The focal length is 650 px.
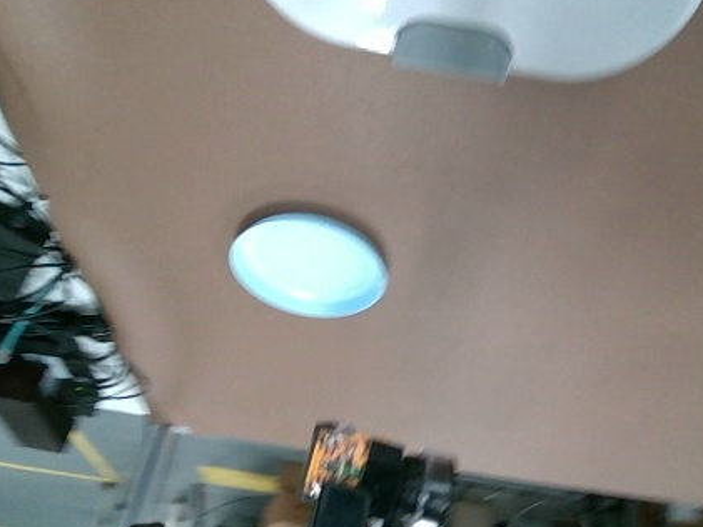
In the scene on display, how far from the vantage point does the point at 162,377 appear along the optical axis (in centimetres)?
115.3

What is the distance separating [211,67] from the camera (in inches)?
23.60

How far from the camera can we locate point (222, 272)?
2.812ft

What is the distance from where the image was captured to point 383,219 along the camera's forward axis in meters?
0.724

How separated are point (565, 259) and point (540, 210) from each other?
8.7cm

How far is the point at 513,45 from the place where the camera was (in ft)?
1.162

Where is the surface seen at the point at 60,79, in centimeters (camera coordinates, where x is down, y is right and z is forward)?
(-17.4, -27.4, 64.2)

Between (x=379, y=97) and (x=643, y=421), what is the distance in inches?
28.97

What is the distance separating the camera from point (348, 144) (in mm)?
644

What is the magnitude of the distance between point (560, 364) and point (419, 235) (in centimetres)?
33.4

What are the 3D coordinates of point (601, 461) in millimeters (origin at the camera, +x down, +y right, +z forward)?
(372, 470, 1162)

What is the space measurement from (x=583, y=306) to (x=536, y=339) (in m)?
0.100

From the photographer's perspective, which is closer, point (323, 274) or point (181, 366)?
point (323, 274)

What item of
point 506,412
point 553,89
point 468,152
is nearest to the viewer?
point 553,89

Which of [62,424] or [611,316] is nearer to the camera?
[611,316]

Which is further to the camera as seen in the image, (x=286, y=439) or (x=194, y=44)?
(x=286, y=439)

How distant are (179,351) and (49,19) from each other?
1.931 feet

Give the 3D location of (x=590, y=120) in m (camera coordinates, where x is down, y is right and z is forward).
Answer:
(-0.128, 0.215, 0.572)

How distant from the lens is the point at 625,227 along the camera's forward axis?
26.32 inches

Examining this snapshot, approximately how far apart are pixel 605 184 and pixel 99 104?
50.4 centimetres

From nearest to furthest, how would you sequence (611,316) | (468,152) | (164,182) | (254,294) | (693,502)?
(468,152)
(164,182)
(611,316)
(254,294)
(693,502)

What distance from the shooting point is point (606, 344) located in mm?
851

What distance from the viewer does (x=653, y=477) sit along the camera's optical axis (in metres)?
1.192
